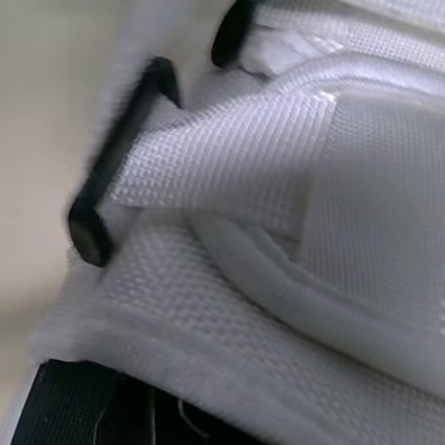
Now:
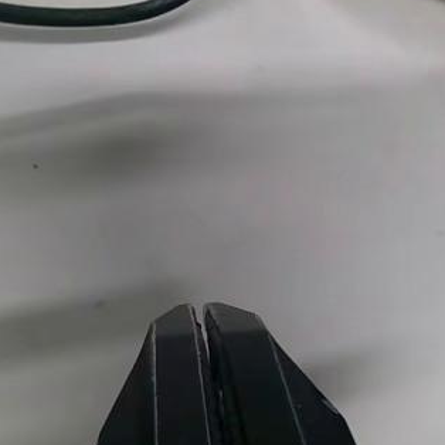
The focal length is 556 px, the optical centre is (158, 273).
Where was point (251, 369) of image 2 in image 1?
on the gripper
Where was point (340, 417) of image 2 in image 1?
on the gripper
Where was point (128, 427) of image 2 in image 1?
on the gripper
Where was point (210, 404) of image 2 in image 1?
on the gripper
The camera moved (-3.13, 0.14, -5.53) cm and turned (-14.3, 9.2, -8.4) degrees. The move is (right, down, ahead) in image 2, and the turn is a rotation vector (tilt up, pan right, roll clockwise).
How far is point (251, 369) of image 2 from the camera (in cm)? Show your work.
Match in image 1: it moves with the camera, so can't triangulate
Depth ≈ 7.4 cm
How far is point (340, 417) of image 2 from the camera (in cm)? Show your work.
Match in image 1: it moves with the camera, so can't triangulate
Depth ≈ 6.9 cm
